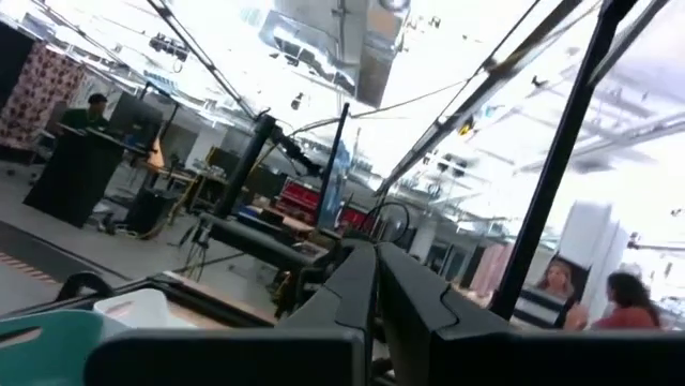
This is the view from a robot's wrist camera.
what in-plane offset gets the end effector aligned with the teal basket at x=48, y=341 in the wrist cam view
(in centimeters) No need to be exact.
33 left / 22 down
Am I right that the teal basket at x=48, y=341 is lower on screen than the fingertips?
Yes
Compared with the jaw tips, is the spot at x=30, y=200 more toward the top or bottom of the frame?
Top
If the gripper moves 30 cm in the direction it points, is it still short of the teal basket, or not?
No
